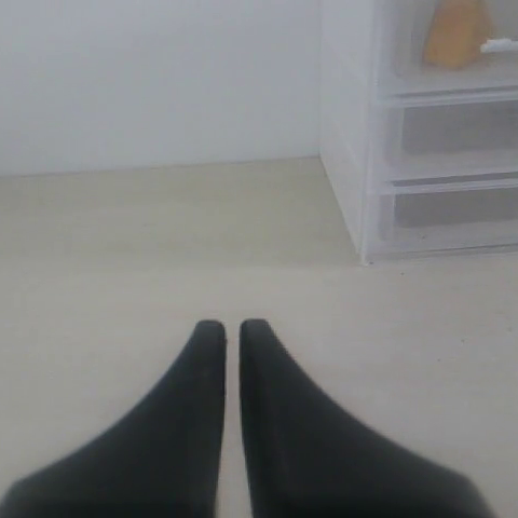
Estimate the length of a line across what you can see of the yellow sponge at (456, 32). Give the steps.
Real size: about 4.5 cm
Edge pixels: (430, 26), (485, 39)
Size in the image = sqrt((485 - 430)^2 + (39 - 26)^2) = 57 px
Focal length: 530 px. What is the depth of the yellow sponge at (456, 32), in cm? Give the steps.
Distance from the camera = focal length * real size / size in the image = 530 * 4.5 / 57 = 41.8 cm
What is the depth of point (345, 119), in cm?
51.1
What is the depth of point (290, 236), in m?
0.529
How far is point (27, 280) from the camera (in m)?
0.489
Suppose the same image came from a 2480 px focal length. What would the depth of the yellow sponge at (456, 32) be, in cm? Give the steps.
Distance from the camera = focal length * real size / size in the image = 2480 * 4.5 / 57 = 195.8 cm
